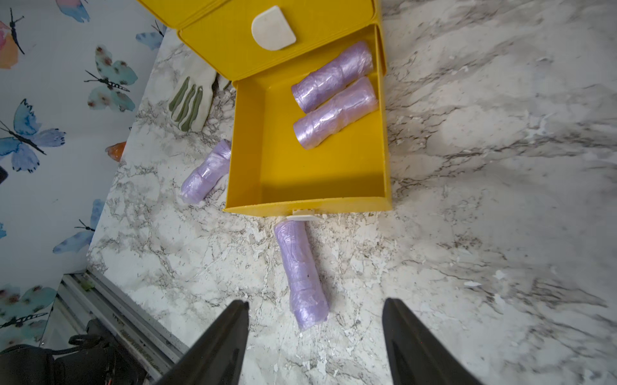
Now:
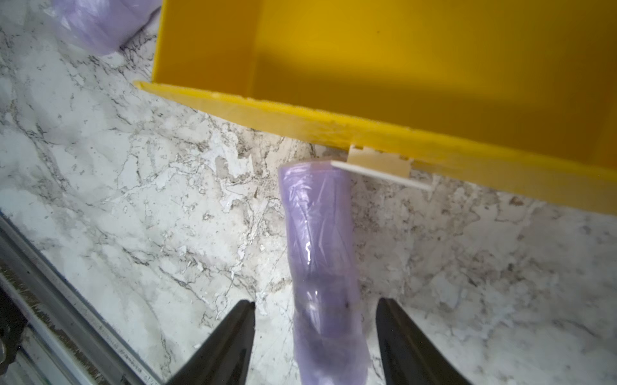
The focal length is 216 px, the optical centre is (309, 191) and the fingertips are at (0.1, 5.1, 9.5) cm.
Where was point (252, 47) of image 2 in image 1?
[259, 183]
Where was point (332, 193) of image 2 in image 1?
[294, 230]
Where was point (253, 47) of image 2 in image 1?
[259, 183]
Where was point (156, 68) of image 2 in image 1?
[226, 204]
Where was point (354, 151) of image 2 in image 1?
[294, 212]
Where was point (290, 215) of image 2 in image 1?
[280, 245]
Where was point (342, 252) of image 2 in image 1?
[301, 253]
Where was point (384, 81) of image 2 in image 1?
[308, 182]
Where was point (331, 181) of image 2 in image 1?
[292, 225]
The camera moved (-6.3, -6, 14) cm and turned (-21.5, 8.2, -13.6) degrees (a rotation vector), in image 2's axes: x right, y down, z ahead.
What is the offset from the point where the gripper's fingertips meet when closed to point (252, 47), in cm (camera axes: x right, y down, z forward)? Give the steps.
Match in image 1: (259, 183)
Lens distortion: small, but non-square pixels can throw off triangulation
Depth ≈ 12.7 cm
Right of the camera ≈ -3.4 cm
Down from the camera ≈ -7.9 cm
From the fingertips = (right, down, depth) - fingertips = (-3.4, -7.9, 12.7) - (0.1, 5.1, 9.5) = (-3.5, -13.0, 3.2) cm
Is that point where the fingertips would close? no
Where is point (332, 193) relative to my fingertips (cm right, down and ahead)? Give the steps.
Match in image 1: (294, 230)
Lens distortion: small
Corrected for the turn = (294, 230) rotated by (21.5, -8.2, 13.6) degrees = (263, 140)
Parallax in x = 263 - 332 = -69 px
Pixels from centre = 263 - 309 = -46 px
Depth = (focal length * move right - pixels from centre * move ahead) / parallax = (216 * (-6.3) - (-46) * 14) / (-69) = (-1360.8 - (-644)) / (-69) = -716.8 / (-69) = 10.4 cm
Right of the camera = (x - centre x) * depth / focal length = (332 - 309) * 10.4 / 216 = 1.1 cm
Down from the camera = (y - centre y) * depth / focal length = (193 - 191) * 10.4 / 216 = 0.1 cm
From the fingertips = (right, down, depth) - fingertips = (1.1, 0.1, 10.4) - (0.1, 5.1, 9.5) = (1.0, -5.0, 0.9) cm
Is that point where the fingertips would close? no
